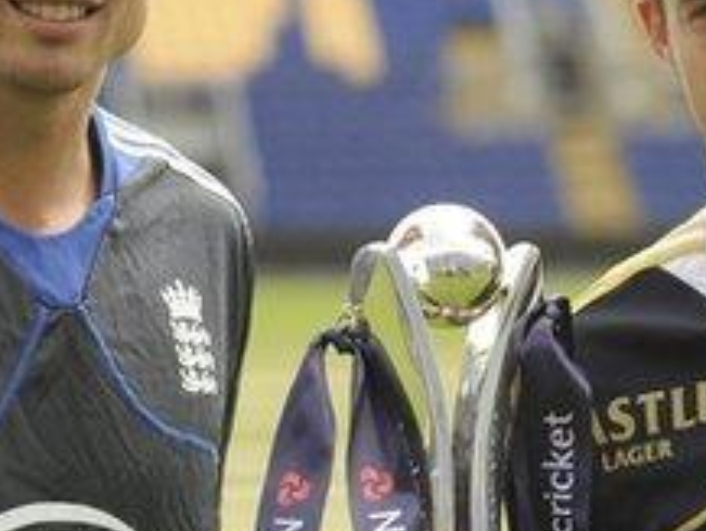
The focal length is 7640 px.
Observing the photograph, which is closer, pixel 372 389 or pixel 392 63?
pixel 372 389

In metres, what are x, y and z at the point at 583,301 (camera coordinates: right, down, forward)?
(0.26, 0.04, 8.61)

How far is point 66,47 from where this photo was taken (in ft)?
25.8

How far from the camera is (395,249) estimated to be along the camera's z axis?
7.90 m

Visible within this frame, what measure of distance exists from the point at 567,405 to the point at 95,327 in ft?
1.66

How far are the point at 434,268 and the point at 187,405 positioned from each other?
527mm

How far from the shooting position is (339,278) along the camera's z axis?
231 feet

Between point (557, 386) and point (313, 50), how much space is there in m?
67.3

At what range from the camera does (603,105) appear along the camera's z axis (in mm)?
75992

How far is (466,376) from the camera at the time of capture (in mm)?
7877

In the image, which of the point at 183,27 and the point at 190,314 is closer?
the point at 190,314

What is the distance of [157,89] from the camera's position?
241 ft

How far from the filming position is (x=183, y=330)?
8355mm

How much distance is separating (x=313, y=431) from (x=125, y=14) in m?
0.48

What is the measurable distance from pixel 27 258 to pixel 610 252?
64.7m

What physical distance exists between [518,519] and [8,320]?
26.0 inches

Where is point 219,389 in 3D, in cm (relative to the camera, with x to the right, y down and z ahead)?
(-15, 14, 847)

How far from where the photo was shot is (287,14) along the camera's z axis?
75921mm

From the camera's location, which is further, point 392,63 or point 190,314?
point 392,63

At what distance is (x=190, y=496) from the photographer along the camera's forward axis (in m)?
8.25

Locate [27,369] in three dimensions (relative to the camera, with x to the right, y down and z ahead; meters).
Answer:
(-0.34, 0.11, 7.93)
